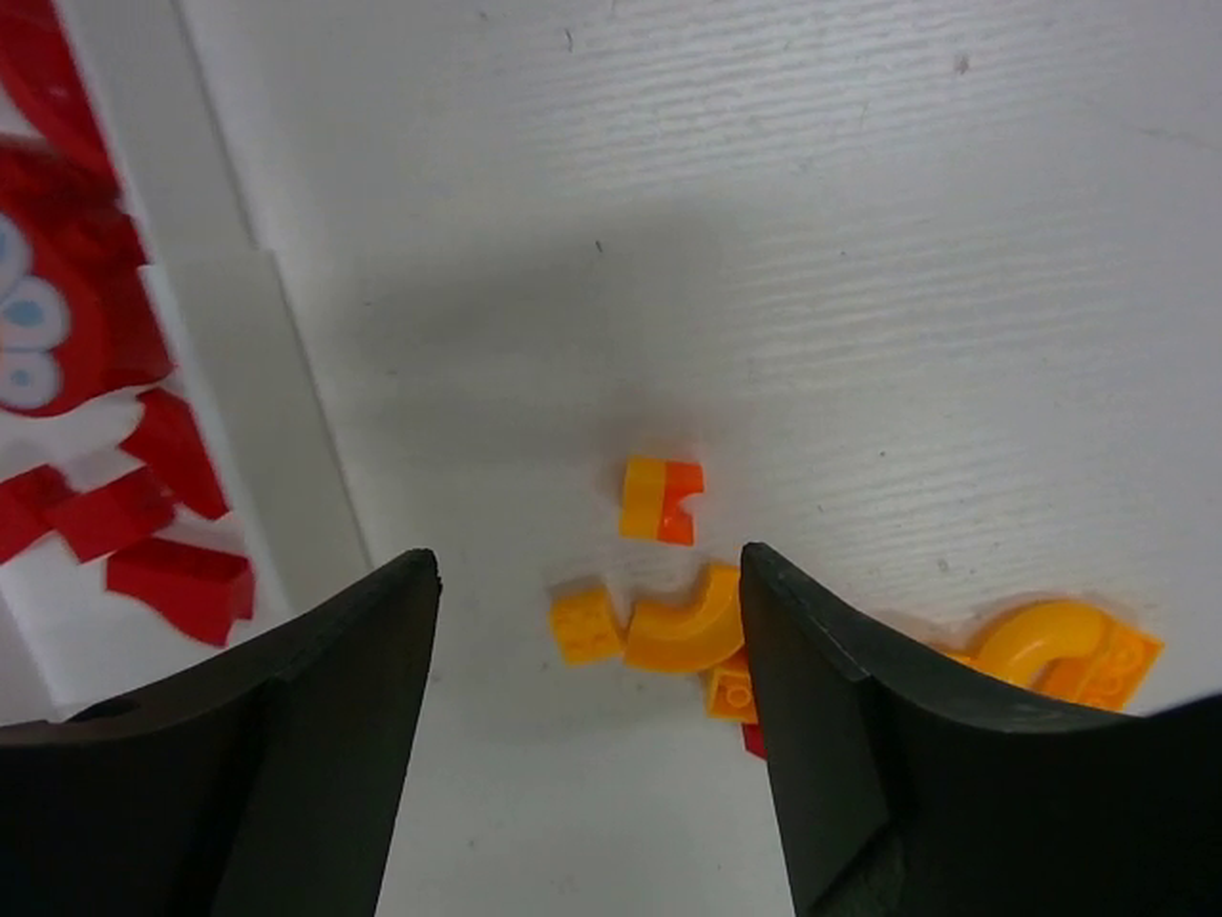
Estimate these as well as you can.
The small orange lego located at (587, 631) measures 1.8 centimetres across.
